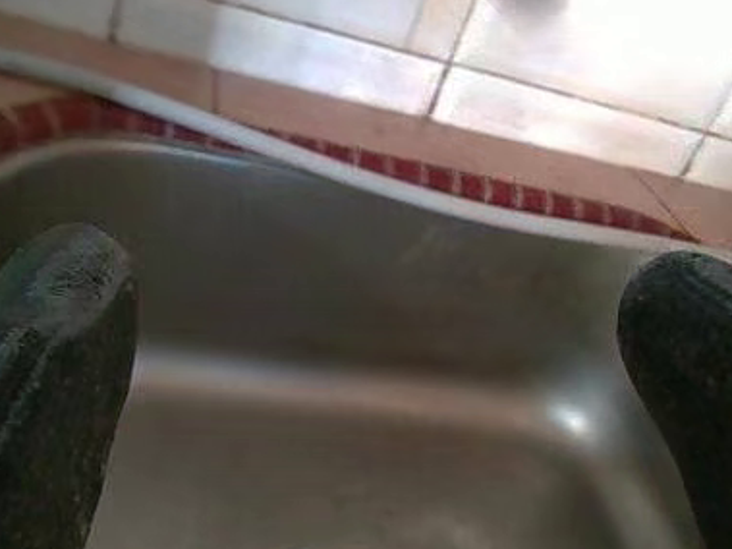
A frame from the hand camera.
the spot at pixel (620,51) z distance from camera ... 47.3 centimeters
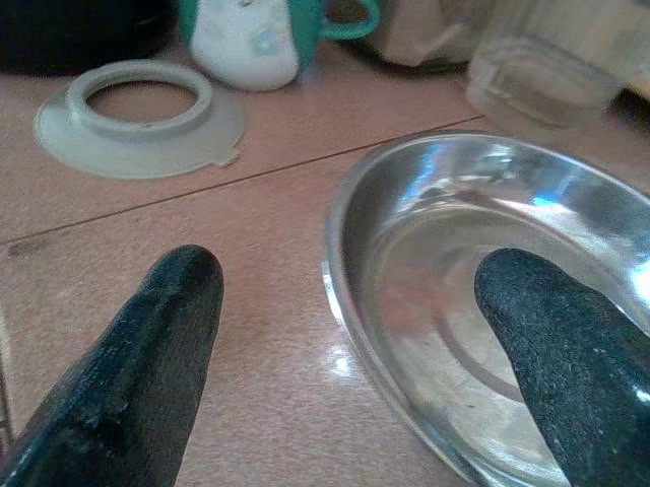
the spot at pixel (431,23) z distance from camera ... 25.0 centimeters
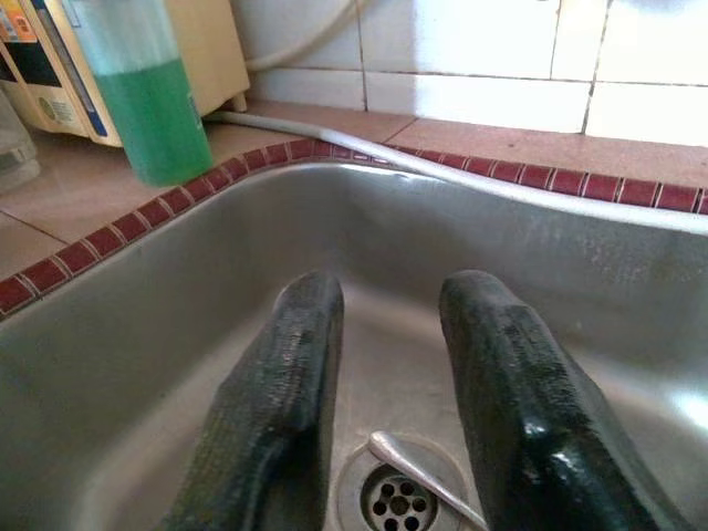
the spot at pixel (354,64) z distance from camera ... 39.6 centimeters
